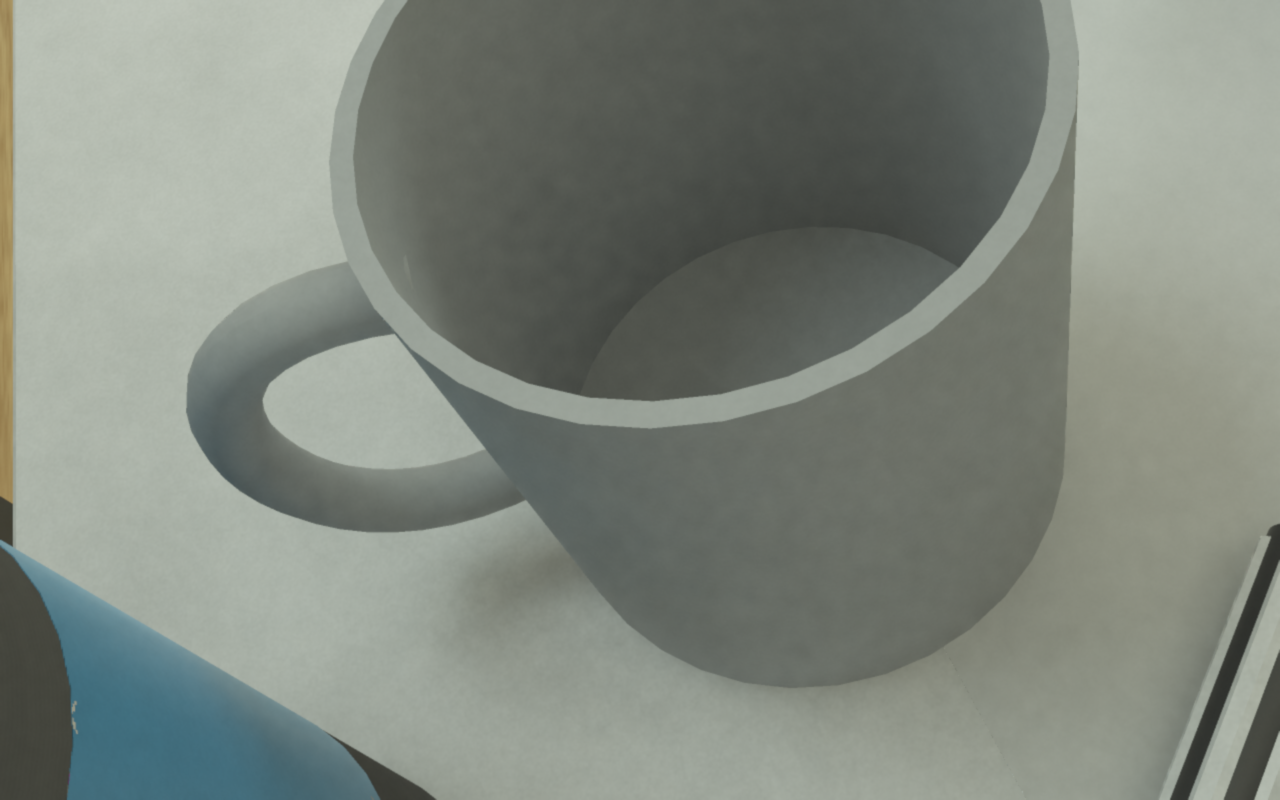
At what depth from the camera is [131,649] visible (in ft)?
0.482

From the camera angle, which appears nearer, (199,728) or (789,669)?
(199,728)

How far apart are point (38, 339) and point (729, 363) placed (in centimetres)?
14.4

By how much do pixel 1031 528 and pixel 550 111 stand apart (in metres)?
0.094

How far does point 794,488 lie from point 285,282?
6.9 centimetres

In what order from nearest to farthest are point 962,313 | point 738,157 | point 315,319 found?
point 962,313
point 315,319
point 738,157

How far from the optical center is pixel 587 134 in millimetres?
226

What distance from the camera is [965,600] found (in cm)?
21.7

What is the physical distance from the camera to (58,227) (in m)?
0.313

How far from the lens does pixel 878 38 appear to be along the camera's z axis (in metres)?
0.210

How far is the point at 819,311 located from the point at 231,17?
6.20 inches

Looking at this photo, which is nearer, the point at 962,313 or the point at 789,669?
the point at 962,313

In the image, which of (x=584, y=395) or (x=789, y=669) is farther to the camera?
(x=584, y=395)

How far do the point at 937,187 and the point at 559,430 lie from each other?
105 millimetres

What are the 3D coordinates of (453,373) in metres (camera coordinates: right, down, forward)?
(-0.020, -0.003, 0.157)

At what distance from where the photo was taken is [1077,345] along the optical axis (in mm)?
246

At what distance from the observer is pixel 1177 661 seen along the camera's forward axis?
0.722ft

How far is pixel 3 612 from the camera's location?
0.409 feet

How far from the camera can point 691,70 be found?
224 millimetres

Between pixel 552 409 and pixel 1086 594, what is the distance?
0.112 m

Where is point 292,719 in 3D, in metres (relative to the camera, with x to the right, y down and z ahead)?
(-0.044, 0.040, 0.187)

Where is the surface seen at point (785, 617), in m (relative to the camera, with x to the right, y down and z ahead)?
(0.020, 0.029, 0.201)

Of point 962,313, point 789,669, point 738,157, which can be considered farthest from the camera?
point 738,157
